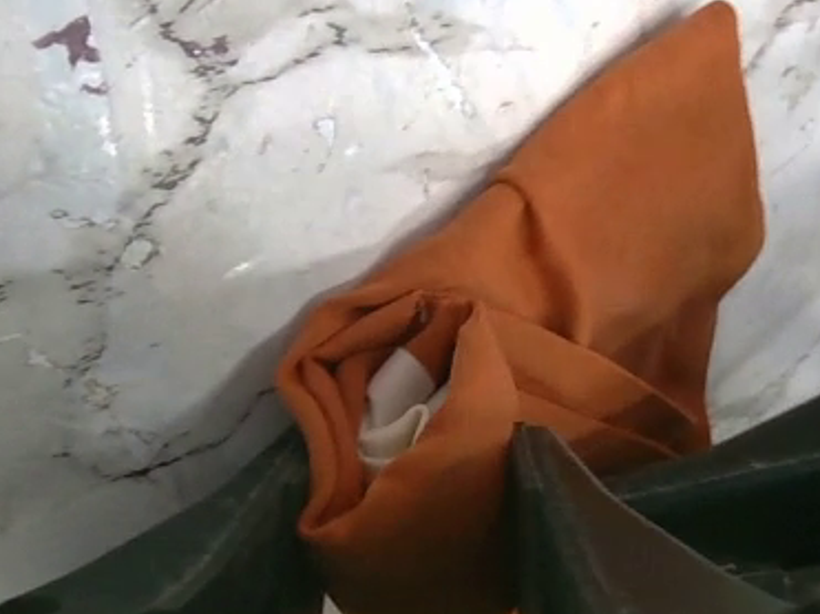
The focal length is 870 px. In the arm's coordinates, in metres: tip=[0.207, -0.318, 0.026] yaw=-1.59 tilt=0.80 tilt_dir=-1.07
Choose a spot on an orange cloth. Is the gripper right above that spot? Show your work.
Orange cloth: at (562, 301)
Where the gripper would land: (418, 444)
Offset right in the image ≈ 0.038 m
Offset up in the image ≈ 0.014 m
Image right, in the arm's axes = (cos(yaw), sin(yaw)) = (cos(-1.59), sin(-1.59)) = (-0.019, -1.000)
Image up, in the arm's axes = (-sin(yaw), cos(yaw)) = (1.000, -0.019)
Move = offset right × image right + offset up × image up = 0.038 × (-0.019, -1.000) + 0.014 × (1.000, -0.019) = (0.013, -0.038) m
Target = tip + move = (0.207, -0.318) + (0.013, -0.038) = (0.220, -0.356) m
Distance to move = √(0.013² + (-0.038)²) = 0.040 m
Lined up (within 0.02 m)? 0.040 ≥ 0.02, so no
